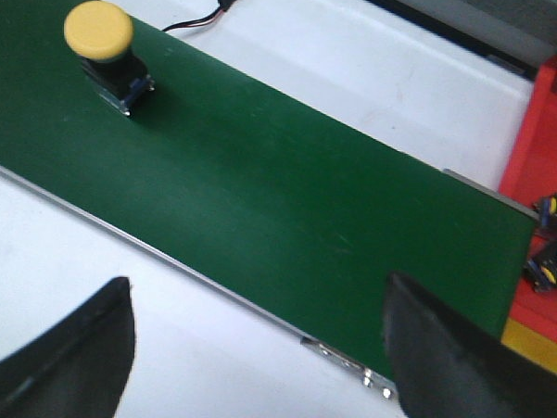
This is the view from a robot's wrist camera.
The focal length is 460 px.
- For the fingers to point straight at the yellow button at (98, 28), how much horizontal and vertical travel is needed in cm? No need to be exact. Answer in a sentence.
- The horizontal and vertical correction to target the yellow button at (98, 28) is 10 centimeters left and 6 centimeters up.
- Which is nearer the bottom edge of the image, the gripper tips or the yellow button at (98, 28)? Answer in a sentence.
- The gripper tips are nearer the bottom of the image than the yellow button at (98, 28).
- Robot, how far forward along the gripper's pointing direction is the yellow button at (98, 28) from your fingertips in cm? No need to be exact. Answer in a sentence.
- Along where the gripper points, the separation between its tips and the yellow button at (98, 28) is 18 centimeters.
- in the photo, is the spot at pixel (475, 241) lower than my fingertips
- No.
